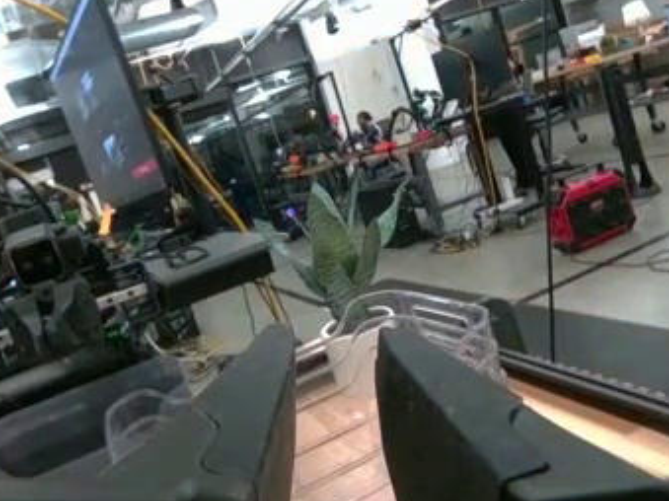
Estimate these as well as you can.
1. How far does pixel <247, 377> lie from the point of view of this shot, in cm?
Approx. 8.2 centimeters.
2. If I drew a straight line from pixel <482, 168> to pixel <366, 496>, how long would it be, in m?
Approx. 3.888 meters.
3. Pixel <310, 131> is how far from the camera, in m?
Approx. 4.832 meters.
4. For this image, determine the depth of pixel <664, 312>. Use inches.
Approx. 100.5 inches.
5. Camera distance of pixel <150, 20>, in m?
Approx. 4.421 meters.
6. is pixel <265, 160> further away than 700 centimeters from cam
No.
